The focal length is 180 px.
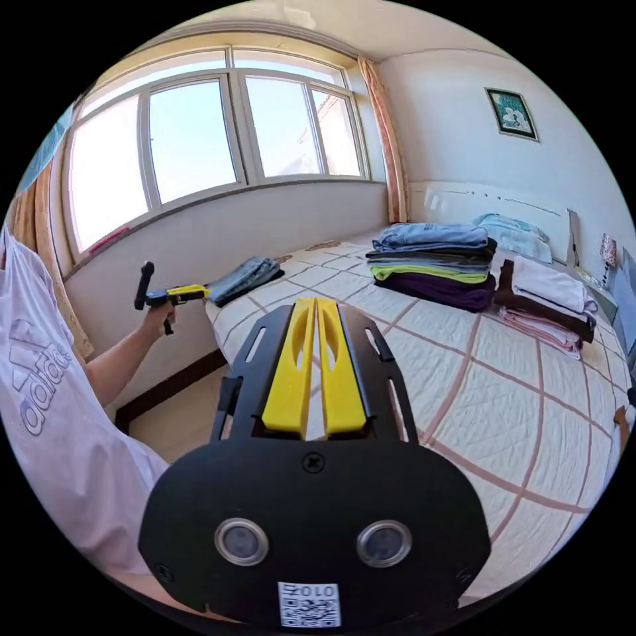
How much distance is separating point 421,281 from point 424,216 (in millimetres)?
1966

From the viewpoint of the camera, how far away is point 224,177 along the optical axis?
1053 mm

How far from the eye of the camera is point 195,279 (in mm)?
1036

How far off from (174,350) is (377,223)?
2.277m

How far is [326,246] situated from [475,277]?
107.9cm

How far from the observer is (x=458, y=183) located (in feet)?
4.287

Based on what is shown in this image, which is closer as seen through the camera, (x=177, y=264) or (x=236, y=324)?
(x=236, y=324)

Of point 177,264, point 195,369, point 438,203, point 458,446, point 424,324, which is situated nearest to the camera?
point 458,446

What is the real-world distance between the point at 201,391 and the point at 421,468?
1.589 m

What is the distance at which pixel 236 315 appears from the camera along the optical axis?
649 mm

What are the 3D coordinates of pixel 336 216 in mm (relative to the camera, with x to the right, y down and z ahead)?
(163, -963, 1482)

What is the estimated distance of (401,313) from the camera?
19.02 inches

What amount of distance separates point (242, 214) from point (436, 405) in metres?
1.381

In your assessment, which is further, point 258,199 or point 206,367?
point 206,367

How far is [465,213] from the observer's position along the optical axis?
1.412 metres

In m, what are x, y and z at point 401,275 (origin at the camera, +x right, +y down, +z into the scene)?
(0.273, -0.164, 0.565)

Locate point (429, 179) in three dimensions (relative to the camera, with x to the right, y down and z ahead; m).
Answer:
(1.280, -1.674, 1.509)

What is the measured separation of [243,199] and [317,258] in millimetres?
664

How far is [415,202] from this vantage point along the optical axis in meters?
1.778

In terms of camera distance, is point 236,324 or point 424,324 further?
point 236,324

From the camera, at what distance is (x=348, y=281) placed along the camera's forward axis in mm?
719

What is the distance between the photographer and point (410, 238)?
48.4 centimetres

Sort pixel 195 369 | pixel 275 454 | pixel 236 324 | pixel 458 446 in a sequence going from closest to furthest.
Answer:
pixel 275 454
pixel 458 446
pixel 236 324
pixel 195 369
